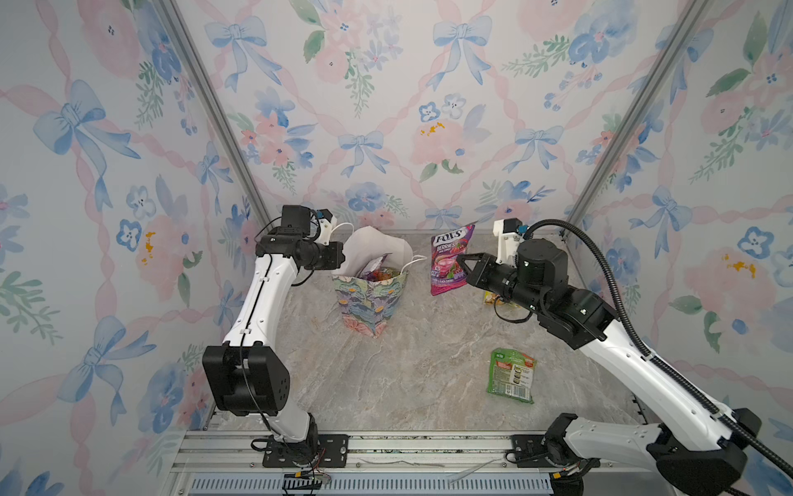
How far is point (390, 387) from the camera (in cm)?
85.8
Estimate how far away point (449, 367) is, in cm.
89.5
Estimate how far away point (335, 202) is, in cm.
115.9
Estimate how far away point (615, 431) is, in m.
0.556
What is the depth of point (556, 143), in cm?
98.3
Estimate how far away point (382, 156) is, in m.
1.022
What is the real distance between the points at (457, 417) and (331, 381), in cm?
35.3
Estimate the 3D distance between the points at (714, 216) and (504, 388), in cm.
61.8
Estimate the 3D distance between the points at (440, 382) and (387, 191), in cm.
67.7
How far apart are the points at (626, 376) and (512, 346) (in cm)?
50.7
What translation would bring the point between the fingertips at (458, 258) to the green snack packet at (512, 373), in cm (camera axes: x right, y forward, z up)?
19.1, 20.7, -32.2
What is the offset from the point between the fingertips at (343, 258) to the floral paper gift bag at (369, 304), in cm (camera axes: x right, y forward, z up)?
7.1, -1.2, -12.4
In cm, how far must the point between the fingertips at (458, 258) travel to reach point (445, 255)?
4.4
